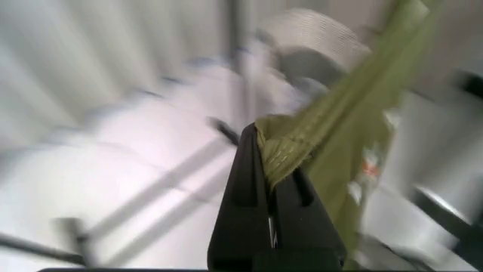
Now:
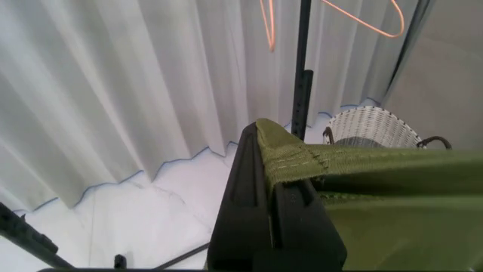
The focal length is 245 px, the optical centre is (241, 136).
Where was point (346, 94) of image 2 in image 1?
[281, 14]
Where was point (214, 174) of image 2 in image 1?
[158, 116]
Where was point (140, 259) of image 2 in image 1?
[96, 216]
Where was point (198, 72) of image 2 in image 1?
out of view
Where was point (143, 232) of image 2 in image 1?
[92, 190]
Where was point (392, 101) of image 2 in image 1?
[325, 15]
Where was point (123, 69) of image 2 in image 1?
out of view
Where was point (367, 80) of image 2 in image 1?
out of view
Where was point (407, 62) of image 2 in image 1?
out of view
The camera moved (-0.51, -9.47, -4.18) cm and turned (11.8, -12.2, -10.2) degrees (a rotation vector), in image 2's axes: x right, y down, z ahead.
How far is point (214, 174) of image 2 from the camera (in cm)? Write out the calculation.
Same point in image 1: (158, 116)
Lens distortion: small
Corrected for the turn = (158, 116) rotated by (-11.8, 12.2, 10.2) degrees = (213, 157)
Shift in y = 157 - 174 = -17 px
Pixels from centre = 157 - 136 = 21 px
Depth = (focal length * move down - pixels from centre * move ahead) / shift = (245 * (-9.47) - 21 * (-4.18)) / (-17) = (-2320.15 - (-87.78)) / (-17) = -2232.37 / (-17) = 131.3 cm
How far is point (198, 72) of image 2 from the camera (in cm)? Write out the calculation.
Same point in image 1: out of view, so can't triangulate
Depth ≈ 112.8 cm
